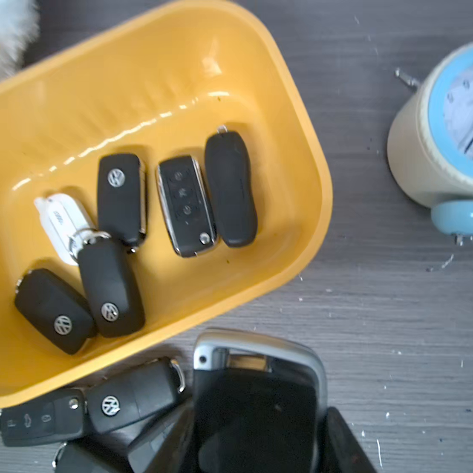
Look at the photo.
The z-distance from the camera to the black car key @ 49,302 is 19.9 cm.
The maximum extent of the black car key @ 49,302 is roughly 6.3 cm.
